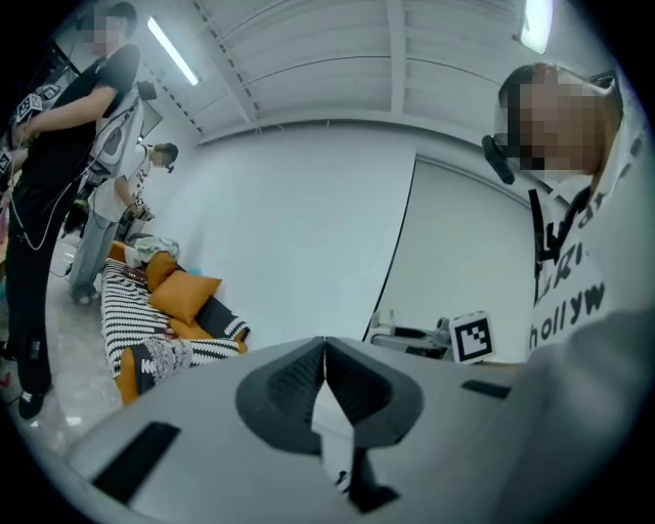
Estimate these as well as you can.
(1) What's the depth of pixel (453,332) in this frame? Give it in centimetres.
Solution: 17.4 centimetres
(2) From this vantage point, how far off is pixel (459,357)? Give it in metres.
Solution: 0.156 metres
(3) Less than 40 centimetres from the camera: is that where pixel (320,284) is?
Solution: no
